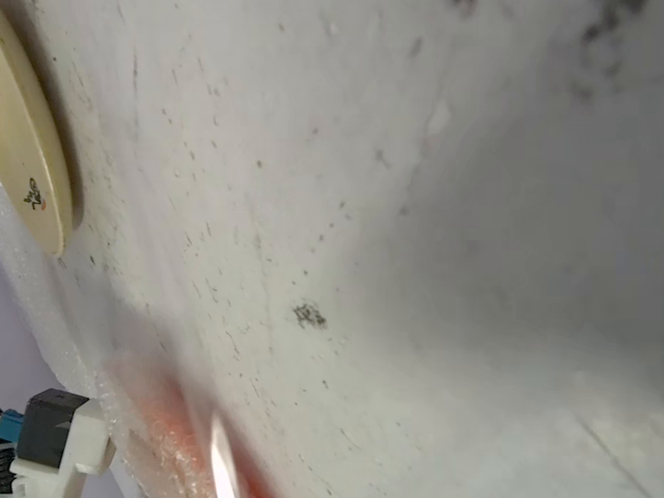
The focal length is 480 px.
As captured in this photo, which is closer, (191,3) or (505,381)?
(505,381)

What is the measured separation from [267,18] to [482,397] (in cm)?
8.7

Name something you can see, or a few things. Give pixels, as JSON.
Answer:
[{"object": "cream plate", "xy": [5, 102]}]

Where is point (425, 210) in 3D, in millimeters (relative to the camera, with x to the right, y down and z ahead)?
(16, -6, 96)

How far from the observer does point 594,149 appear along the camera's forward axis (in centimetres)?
7.4

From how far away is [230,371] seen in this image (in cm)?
18.9

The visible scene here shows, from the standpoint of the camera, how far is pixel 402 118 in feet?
0.306

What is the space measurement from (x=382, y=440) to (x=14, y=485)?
0.211 metres

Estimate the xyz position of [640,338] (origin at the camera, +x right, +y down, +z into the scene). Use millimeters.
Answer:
(43, 13, 78)

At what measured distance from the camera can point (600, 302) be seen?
0.080 metres

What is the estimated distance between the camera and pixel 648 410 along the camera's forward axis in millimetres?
81

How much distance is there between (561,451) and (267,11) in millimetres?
100

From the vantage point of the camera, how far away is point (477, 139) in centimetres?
8.5

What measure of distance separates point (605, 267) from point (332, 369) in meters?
0.076

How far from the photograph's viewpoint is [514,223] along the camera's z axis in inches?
3.36

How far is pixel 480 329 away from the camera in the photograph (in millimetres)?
97

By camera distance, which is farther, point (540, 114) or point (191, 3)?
point (191, 3)

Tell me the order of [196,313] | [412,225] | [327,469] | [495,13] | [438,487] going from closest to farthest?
1. [495,13]
2. [412,225]
3. [438,487]
4. [327,469]
5. [196,313]
